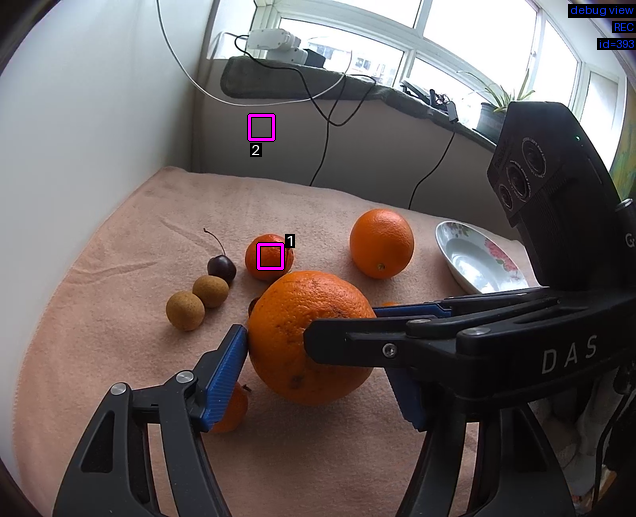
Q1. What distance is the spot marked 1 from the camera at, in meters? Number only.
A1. 0.190

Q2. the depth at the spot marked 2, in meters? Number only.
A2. 0.407

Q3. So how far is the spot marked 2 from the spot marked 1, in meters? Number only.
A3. 0.342

